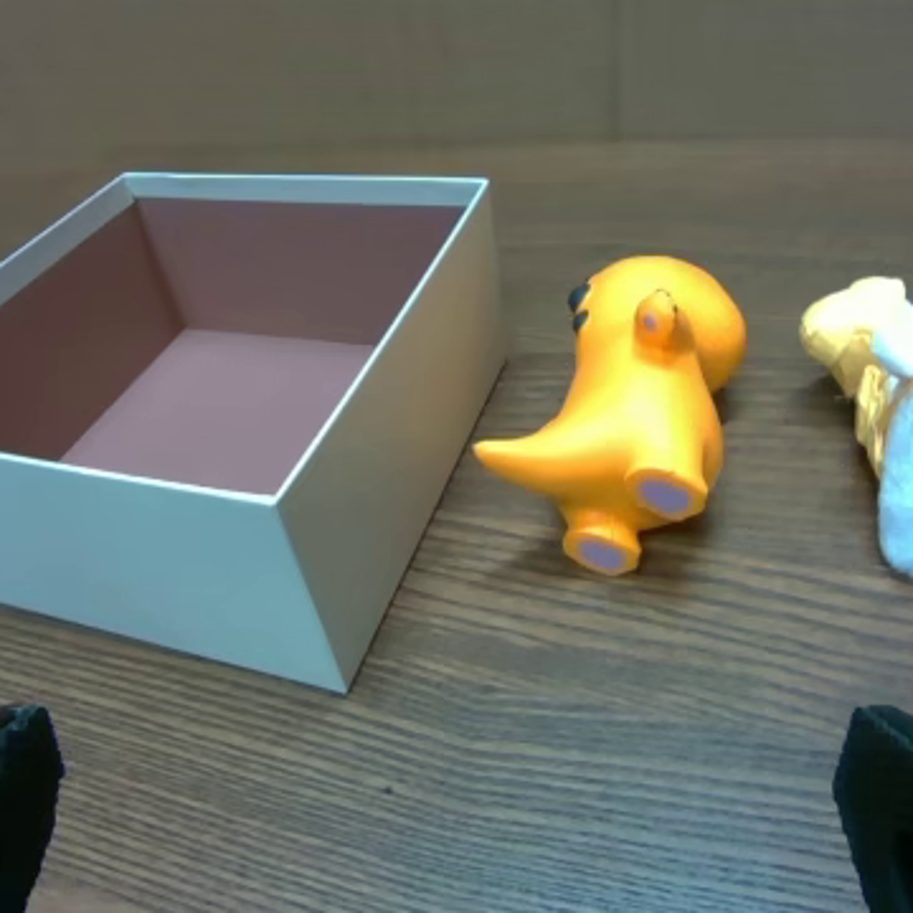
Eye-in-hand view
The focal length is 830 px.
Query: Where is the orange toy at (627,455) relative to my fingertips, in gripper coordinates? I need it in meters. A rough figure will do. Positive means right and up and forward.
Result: (0.06, -0.04, 0.17)
